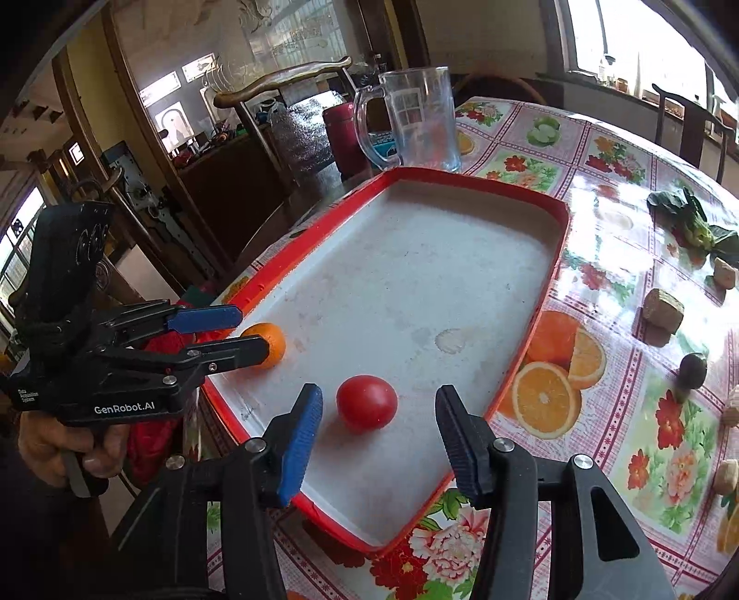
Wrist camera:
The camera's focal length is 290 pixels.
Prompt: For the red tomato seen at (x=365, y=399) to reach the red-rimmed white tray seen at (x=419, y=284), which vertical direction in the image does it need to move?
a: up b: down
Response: a: up

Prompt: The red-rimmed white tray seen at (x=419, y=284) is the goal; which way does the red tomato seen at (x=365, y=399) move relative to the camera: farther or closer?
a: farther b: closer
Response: a: farther

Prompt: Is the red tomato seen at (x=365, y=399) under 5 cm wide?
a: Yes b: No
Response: a: Yes

